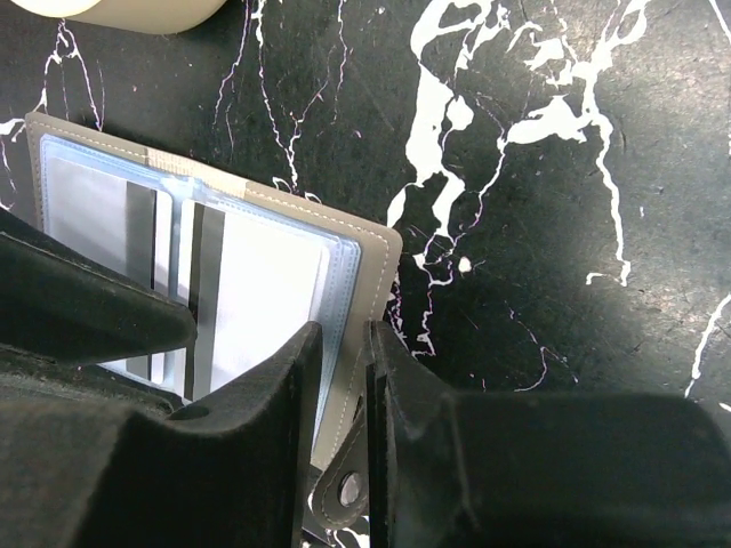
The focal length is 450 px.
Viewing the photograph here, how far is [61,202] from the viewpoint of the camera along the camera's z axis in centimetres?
17.9

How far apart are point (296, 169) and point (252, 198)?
0.061 feet

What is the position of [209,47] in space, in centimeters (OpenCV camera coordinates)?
(-5.2, -7.6, 14.7)

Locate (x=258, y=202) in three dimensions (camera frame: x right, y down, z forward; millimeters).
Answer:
(-37, -26, 153)

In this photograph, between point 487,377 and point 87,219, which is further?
point 87,219

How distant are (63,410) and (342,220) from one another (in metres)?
0.12

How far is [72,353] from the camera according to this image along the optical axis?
151mm

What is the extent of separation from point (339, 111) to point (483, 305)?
74 millimetres

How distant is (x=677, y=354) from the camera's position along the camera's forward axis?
0.12 m

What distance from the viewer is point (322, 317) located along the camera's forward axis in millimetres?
152

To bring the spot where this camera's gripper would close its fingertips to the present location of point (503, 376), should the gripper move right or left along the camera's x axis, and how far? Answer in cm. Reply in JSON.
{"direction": "right", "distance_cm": 5.1}

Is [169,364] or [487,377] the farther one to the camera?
[169,364]

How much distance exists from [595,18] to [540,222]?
0.164 ft

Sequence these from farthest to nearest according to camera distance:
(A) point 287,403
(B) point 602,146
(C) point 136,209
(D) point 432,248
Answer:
(C) point 136,209, (D) point 432,248, (B) point 602,146, (A) point 287,403

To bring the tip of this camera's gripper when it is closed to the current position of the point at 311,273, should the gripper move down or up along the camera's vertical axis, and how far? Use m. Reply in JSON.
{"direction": "up", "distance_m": 0.018}

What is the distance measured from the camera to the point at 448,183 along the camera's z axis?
130 millimetres

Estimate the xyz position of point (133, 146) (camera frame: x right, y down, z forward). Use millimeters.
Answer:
(-88, -49, 167)

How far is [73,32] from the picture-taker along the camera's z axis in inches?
6.58

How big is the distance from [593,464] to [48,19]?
0.23 m

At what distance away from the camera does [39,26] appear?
0.567 feet

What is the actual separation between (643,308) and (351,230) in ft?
0.28

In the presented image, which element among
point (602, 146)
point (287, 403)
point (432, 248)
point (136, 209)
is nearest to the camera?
point (287, 403)

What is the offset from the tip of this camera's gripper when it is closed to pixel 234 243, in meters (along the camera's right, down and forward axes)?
(-0.037, -0.029, 0.005)

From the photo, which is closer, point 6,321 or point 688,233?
point 688,233

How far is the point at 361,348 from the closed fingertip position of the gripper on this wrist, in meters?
0.01

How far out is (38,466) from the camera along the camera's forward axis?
0.03 m

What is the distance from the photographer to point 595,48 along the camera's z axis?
10.7 cm
